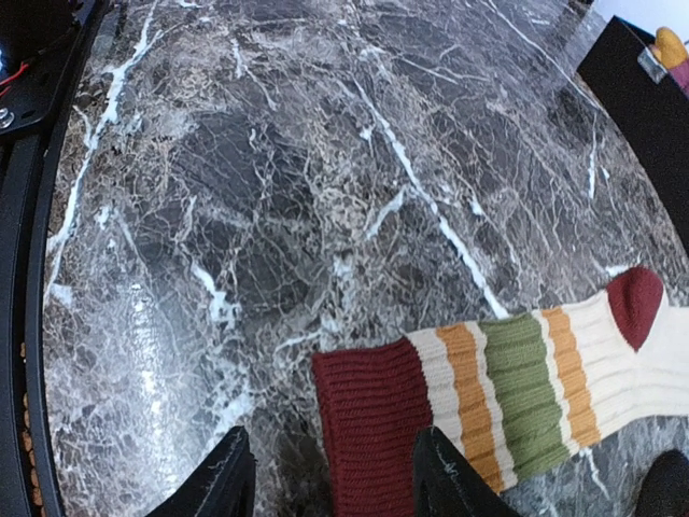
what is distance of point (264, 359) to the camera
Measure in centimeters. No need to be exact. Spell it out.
Fourteen centimetres.
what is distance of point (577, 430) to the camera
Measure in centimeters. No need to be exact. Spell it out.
Fourteen centimetres.
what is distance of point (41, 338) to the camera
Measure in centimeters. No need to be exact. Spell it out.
Twelve centimetres.
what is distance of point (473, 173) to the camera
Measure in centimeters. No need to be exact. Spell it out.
Nineteen centimetres.
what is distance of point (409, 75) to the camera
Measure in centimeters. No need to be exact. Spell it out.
Twenty-two centimetres.
